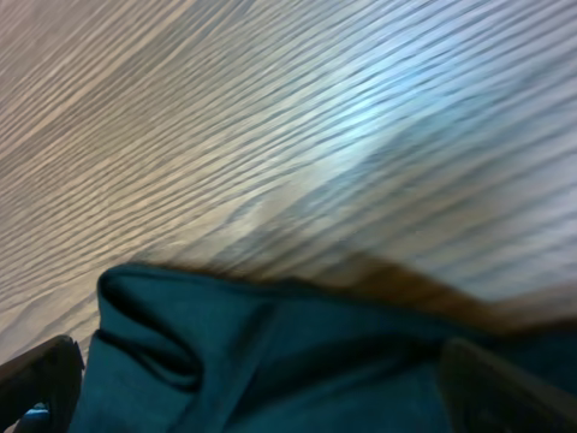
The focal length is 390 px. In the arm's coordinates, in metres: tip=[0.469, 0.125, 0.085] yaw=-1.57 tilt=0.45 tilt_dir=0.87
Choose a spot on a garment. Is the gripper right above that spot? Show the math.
Garment: pixel (222, 355)
Spot straight below the gripper: (330, 263)
Gap right in the picture ≈ -0.054 m
Gap up in the picture ≈ -0.055 m
Picture right, in the arm's axes = (cos(yaw), sin(yaw)) = (cos(-1.57), sin(-1.57)) = (0.001, -1.000)
Picture up, in the arm's axes = (-sin(yaw), cos(yaw)) = (1.000, 0.001)
Move = gap right × picture right + gap up × picture up = -0.054 × (0.001, -1.000) + (-0.055) × (1.000, 0.001) = (-0.055, 0.054) m
Target = tip + move = (0.469, 0.125) + (-0.055, 0.054) = (0.414, 0.179) m
Distance to move = √((-0.055)² + 0.054²) = 0.077 m
Lined up (within 0.02 m)? 0.077 ≥ 0.02, so no
